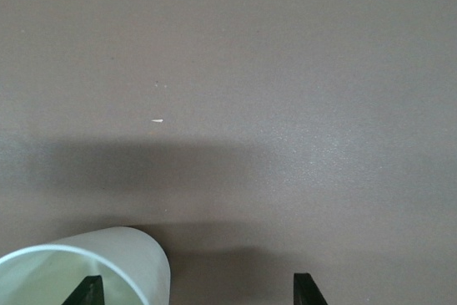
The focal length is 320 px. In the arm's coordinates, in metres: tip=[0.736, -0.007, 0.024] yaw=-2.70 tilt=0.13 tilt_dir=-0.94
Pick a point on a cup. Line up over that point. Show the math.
Cup: at (18, 291)
Where the gripper would land: (202, 264)
Error right in the picture ≈ -0.077 m
Error up in the picture ≈ 0.004 m
Picture right, in the arm's axes = (cos(yaw), sin(yaw)) = (cos(-2.70), sin(-2.70)) = (-0.904, -0.427)
Picture up, in the arm's axes = (-sin(yaw), cos(yaw)) = (0.427, -0.904)
Move = error right · picture right + error up · picture up = -0.077 · (-0.904, -0.427) + 0.004 · (0.427, -0.904) = (0.071, 0.029) m
Target = tip + move = (0.736, -0.007) + (0.071, 0.029) = (0.807, 0.022) m
Length of the move = √(0.071² + 0.029²) = 0.077 m
Lined up already (within 0.02 m)? 0.077 ≥ 0.02, so no
